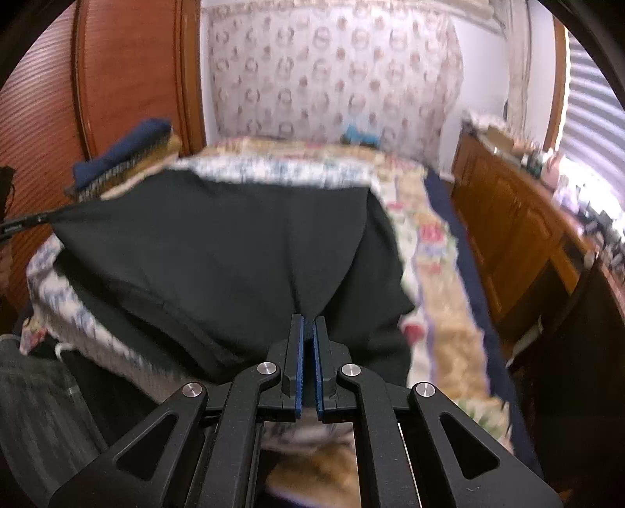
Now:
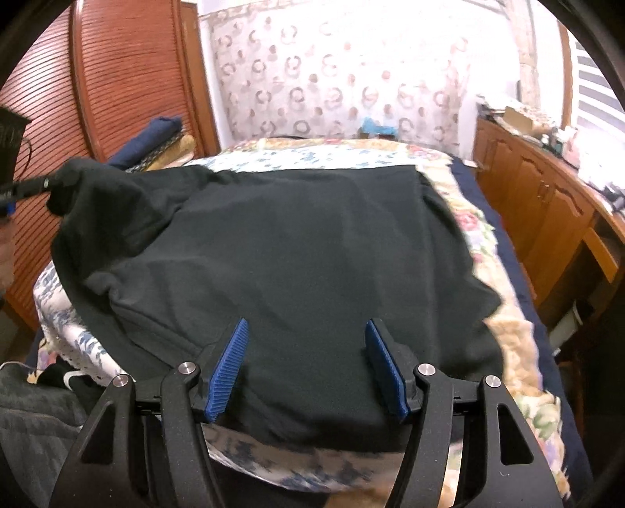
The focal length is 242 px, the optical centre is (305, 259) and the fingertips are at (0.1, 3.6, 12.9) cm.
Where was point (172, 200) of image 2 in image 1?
[156, 201]
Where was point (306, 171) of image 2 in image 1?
[273, 186]
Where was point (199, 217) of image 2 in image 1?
[180, 213]
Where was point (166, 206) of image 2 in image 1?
[152, 208]
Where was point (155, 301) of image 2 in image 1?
[138, 274]
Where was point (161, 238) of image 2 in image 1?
[145, 226]
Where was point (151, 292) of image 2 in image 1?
[136, 268]
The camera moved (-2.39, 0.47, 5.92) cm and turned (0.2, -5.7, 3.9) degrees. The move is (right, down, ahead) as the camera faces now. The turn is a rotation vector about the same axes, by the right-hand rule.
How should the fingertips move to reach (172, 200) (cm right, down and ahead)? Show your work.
Match in image 1: (156, 201)
Lens distortion: too large to triangulate
Estimated depth: about 28.1 cm
Right of the camera: about -17.9 cm
Down from the camera: about -7.9 cm
Offset = (right, down, depth) - fingertips = (-17.9, -7.9, 28.1) - (0.1, 3.6, 12.9) = (-18.0, -11.5, 15.2) cm
Would the fingertips close on that exact spot? no
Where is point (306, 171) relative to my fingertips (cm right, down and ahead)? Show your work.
Match in image 1: (273, 186)
Lens distortion: too large to triangulate
Estimated depth: about 33.2 cm
Right of the camera: about 0.1 cm
Down from the camera: about -12.6 cm
Offset = (right, down, depth) - fingertips = (0.1, -12.6, 33.2) - (0.1, 3.6, 12.9) = (0.0, -16.2, 20.3) cm
Would the fingertips close on that exact spot? no
